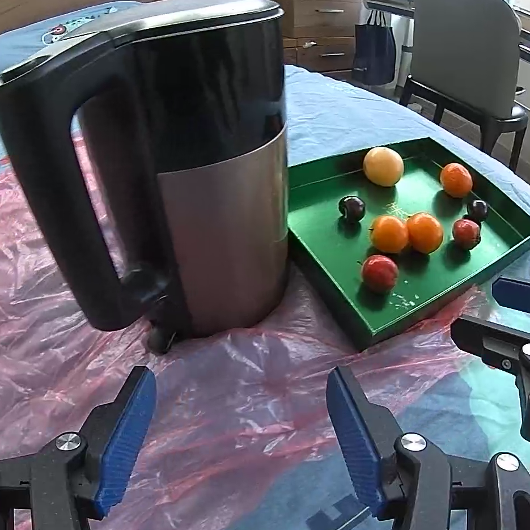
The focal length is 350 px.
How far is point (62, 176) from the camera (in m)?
0.12
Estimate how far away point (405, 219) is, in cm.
35.5
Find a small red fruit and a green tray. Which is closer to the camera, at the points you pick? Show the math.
Small red fruit: pixel (379, 270), depth ≈ 27.8 cm
Green tray: pixel (329, 252), depth ≈ 33.0 cm
Depths: 27.8 < 33.0
Answer: small red fruit
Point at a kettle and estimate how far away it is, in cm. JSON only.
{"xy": [172, 88], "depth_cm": 13.7}
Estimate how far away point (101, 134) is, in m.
0.15
